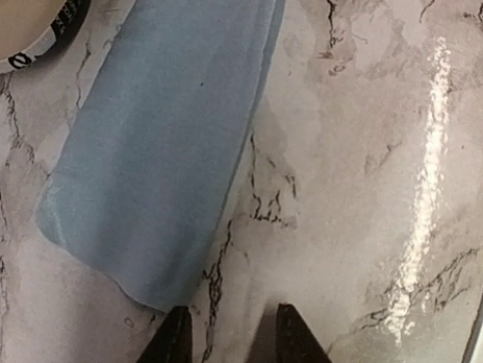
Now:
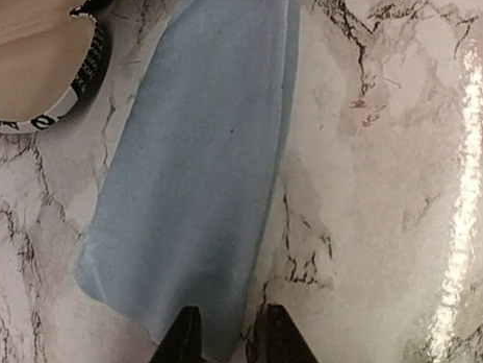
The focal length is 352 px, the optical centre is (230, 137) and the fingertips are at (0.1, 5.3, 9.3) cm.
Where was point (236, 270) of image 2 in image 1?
[204, 220]
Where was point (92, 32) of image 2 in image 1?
out of view
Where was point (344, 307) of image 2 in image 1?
[306, 246]
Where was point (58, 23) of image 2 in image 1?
out of view
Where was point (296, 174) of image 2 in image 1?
[263, 116]
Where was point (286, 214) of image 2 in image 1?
[253, 153]
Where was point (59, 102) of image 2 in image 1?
[38, 41]
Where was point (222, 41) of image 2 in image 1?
out of view
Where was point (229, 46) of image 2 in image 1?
[208, 4]
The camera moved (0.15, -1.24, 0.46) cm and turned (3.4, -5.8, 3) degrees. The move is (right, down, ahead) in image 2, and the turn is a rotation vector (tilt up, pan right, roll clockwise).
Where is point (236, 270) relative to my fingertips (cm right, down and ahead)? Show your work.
Match in image 1: (204, 220)
Lens distortion: too large to triangulate
Depth by eye ≈ 10.3 cm
Right of the camera ≈ 0.2 cm
Down from the camera ≈ 4.1 cm
Offset = (right, down, depth) − fingertips = (0.2, 4.1, 10.3) − (0.1, 5.3, 9.3) = (0.1, -1.2, 1.0) cm
Is that point where the fingertips would close? maybe
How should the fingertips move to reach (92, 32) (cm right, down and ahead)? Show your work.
Match in image 1: out of view, so can't triangulate
Depth by eye ≈ 13.5 cm
Right of the camera ≈ -5.8 cm
Down from the camera ≈ -4.4 cm
Offset = (right, down, depth) − fingertips = (-5.8, -4.4, 13.5) − (0.1, 5.3, 9.3) = (-5.9, -9.7, 4.2) cm
Is that point where the fingertips would close? no
